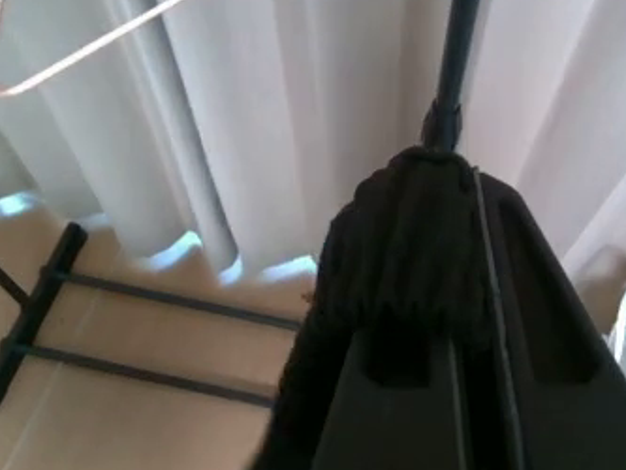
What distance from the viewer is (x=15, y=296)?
1290 mm

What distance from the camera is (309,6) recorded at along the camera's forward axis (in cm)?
68.1

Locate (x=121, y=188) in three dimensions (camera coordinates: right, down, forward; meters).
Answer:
(-0.347, -0.086, 1.200)

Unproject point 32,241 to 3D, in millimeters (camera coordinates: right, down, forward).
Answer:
(-613, 13, 1472)

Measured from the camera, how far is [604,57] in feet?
2.214

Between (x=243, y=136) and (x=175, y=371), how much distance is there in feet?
1.829

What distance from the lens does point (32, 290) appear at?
1.404 m

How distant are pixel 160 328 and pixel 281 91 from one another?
64.9cm

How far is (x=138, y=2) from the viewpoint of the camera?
0.759 meters

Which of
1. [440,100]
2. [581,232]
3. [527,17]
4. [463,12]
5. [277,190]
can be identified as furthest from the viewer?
[277,190]

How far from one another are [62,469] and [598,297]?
106.2 centimetres

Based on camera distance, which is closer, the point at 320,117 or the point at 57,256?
the point at 320,117

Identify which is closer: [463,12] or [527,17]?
[463,12]

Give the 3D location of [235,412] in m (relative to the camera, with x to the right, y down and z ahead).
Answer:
(-0.144, 0.346, 1.242)

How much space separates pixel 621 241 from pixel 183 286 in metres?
0.901

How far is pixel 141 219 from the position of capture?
1293 mm

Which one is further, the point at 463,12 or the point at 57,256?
the point at 57,256

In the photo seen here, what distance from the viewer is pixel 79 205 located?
1391mm

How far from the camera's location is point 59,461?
3.999 ft

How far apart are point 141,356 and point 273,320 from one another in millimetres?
269

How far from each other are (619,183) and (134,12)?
2.142ft

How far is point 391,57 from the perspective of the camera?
2.644 ft

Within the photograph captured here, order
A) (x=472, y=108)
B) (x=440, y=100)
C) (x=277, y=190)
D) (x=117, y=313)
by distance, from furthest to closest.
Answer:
(x=117, y=313), (x=277, y=190), (x=472, y=108), (x=440, y=100)
